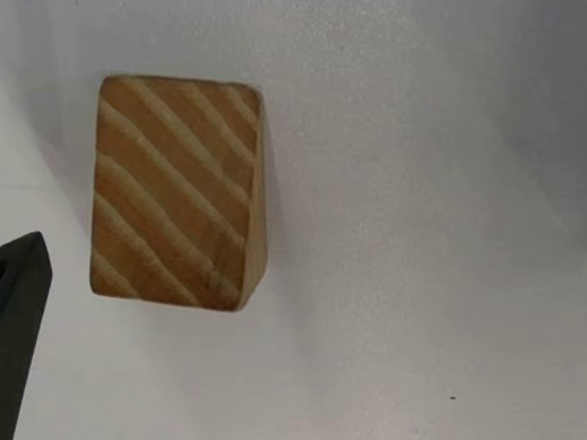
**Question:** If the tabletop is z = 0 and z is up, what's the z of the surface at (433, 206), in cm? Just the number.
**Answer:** 0.0

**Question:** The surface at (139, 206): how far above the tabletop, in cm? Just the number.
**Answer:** 1.6

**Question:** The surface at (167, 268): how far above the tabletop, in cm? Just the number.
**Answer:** 2.3

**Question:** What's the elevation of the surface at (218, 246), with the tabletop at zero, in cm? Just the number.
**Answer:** 1.9

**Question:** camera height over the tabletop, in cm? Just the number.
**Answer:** 8.5

